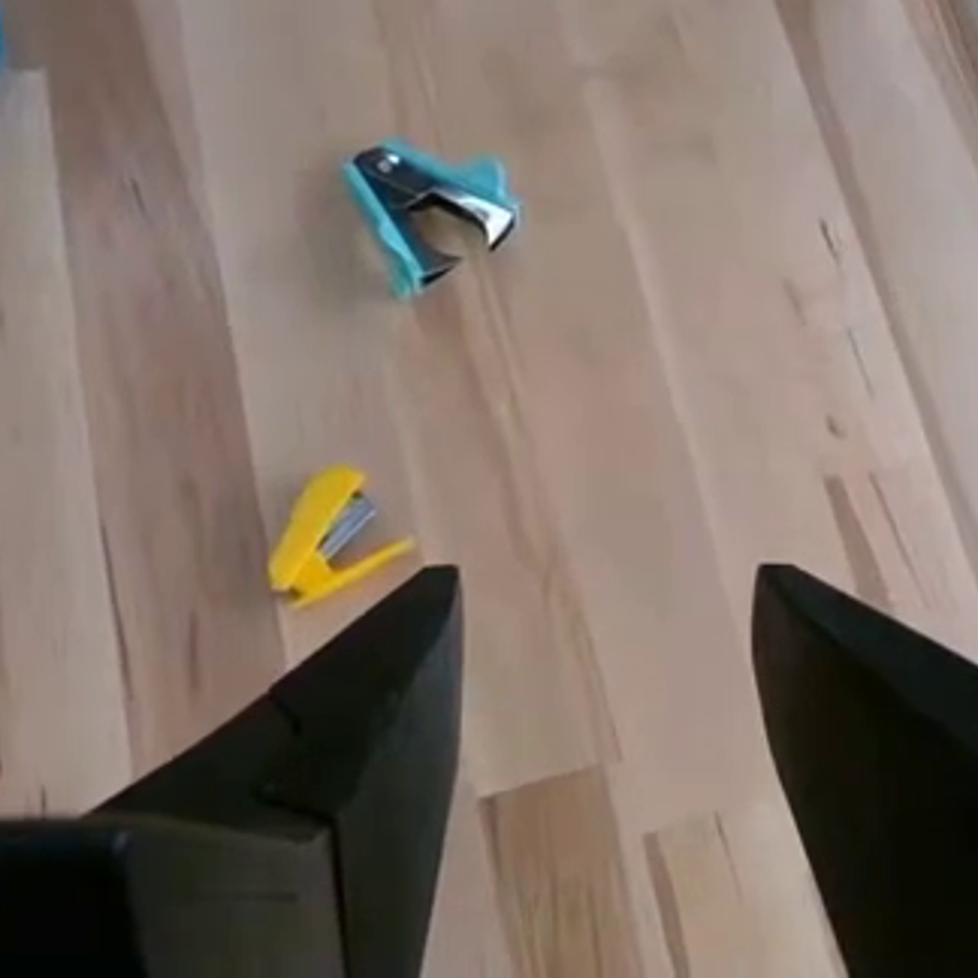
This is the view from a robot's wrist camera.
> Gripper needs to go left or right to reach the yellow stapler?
Left
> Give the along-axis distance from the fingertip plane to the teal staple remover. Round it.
9 inches
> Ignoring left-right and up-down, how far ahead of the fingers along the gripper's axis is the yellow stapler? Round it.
6 inches
